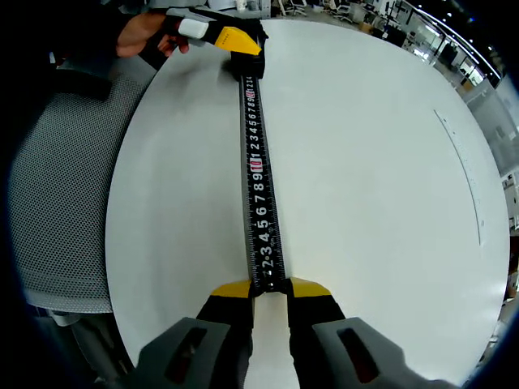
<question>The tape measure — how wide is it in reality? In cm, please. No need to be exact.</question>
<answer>2 cm</answer>
